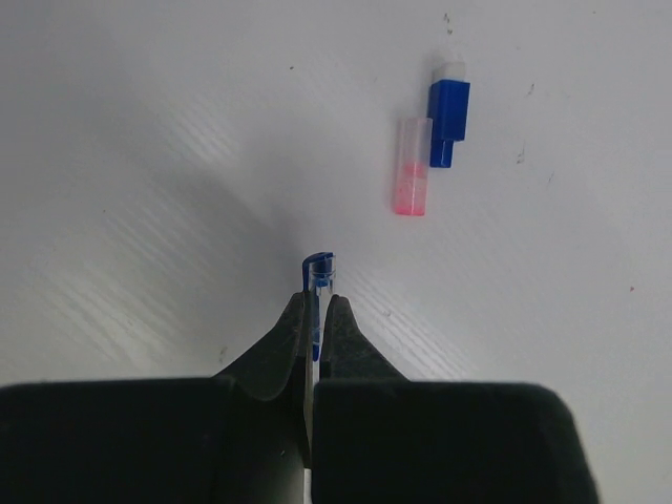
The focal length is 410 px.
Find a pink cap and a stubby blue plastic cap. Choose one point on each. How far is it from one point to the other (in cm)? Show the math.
Pink cap: pixel (414, 130), depth ≈ 16.6 cm
Stubby blue plastic cap: pixel (448, 91), depth ≈ 16.1 cm
Difference in the image plane ≈ 1.9 cm
Depth difference = 16.6 − 16.1 = 0.5 cm
Total distance = √(difference in the image plane² + depth difference²) = √(1.9² + 0.5²) = 2.0 cm
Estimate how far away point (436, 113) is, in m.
0.164
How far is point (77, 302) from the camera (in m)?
0.154
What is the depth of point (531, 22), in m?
0.174
